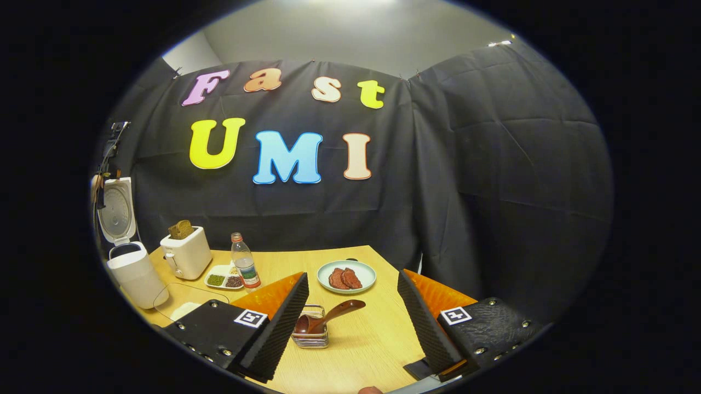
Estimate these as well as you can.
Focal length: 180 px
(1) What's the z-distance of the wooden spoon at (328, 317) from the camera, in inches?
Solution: 9.4 in
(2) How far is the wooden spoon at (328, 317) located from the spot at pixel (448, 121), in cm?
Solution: 108.7 cm
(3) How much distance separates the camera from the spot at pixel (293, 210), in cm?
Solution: 93.7 cm
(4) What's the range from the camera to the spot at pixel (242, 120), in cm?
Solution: 75.3 cm
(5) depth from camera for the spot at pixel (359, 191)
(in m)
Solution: 1.043 m
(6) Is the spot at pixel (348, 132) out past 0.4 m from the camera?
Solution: yes
